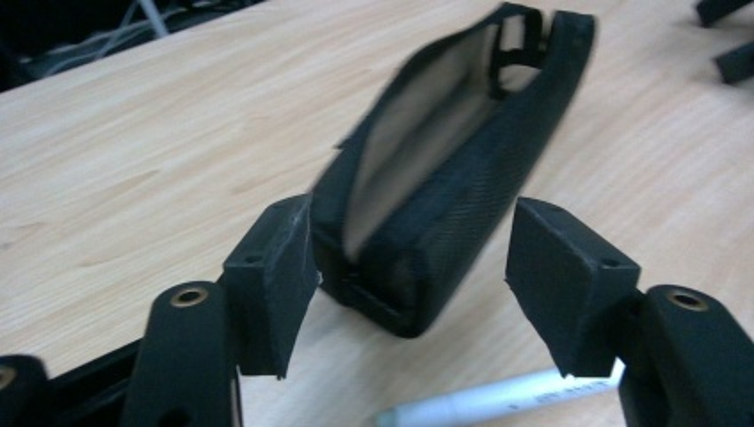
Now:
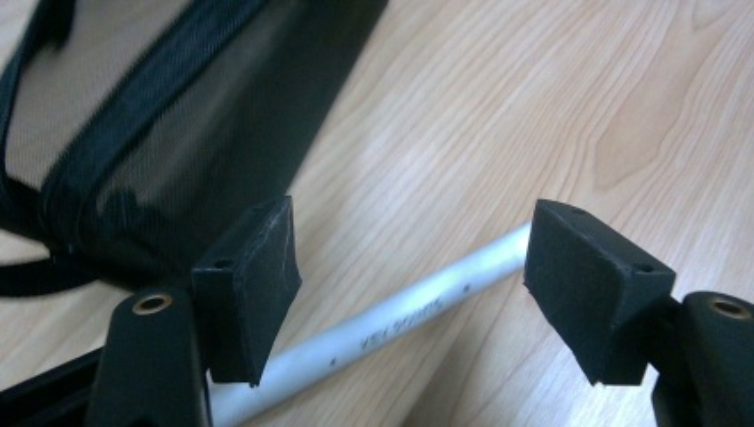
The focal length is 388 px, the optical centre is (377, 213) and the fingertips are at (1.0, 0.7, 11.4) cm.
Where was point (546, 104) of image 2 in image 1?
[708, 229]
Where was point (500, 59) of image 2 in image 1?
[666, 179]
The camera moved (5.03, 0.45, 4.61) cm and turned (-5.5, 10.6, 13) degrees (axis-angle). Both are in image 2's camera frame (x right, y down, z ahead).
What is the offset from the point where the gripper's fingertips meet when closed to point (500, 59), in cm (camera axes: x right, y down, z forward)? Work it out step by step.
In image 1: (666, 179)
Lens distortion: small
With the camera's turn undone = (666, 179) rotated by (5.5, -10.6, -13) degrees = (555, 96)
Shift in x = 555 - 500 = 55 px
Pixels from centre = 555 - 377 = 178 px
Depth = (focal length · move right - pixels from centre · move ahead) / shift = (388 · 5.03 - 178 · 4.61) / 55 = (1951.64 - 820.58) / 55 = 1131.06 / 55 = 20.6 cm
Right of the camera = (x - centre x) · depth / focal length = (500 - 377) · 20.6 / 388 = 6.5 cm
Down from the camera = (y - centre y) · depth / focal length = (59 - 213) · 20.6 / 388 = -8.2 cm
From the fingertips = (right, down, depth) - fingertips = (6.5, -8.2, 20.6) - (1.0, 0.7, 11.4) = (5.5, -8.9, 9.2) cm
Would closing now pinch that exact spot? no
